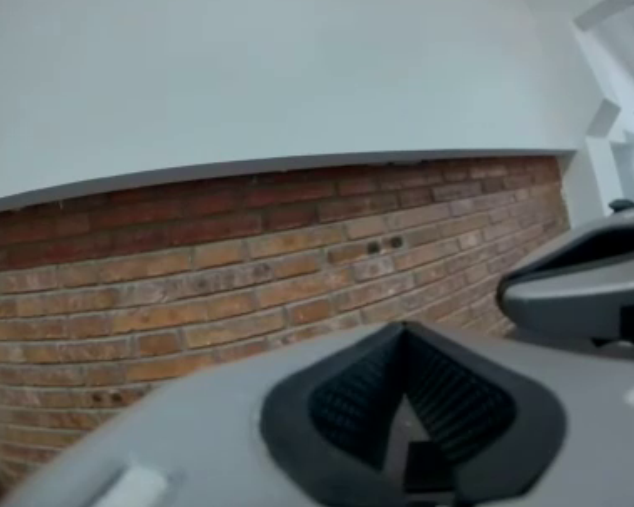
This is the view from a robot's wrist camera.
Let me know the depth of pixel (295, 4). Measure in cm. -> I'd estimate 44.3 cm.
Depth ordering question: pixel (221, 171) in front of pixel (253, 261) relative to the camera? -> Yes.
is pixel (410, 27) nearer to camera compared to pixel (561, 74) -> Yes.
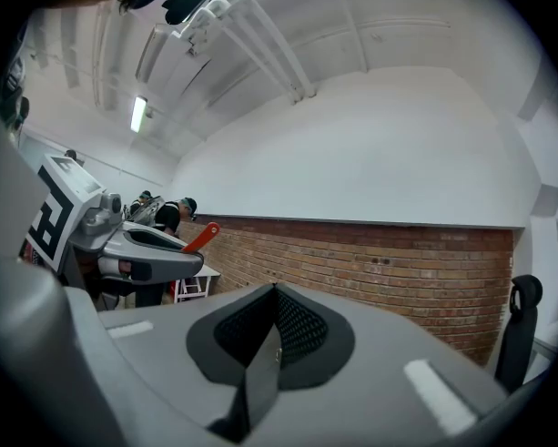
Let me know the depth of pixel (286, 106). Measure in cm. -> I'd estimate 123.2 cm.
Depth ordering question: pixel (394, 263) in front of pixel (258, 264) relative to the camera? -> Yes.
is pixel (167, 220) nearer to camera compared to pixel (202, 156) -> Yes.
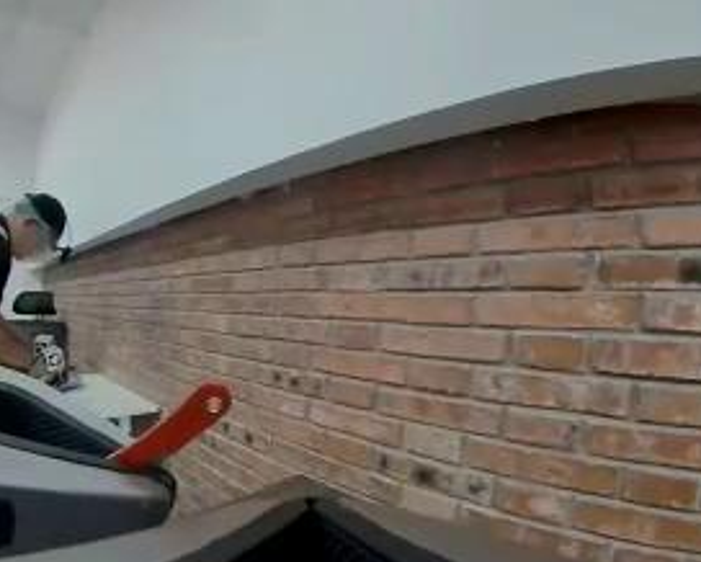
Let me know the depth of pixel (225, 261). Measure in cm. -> I'd estimate 104.3 cm.
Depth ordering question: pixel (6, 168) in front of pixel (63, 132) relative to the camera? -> No.
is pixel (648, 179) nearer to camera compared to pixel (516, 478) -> Yes.
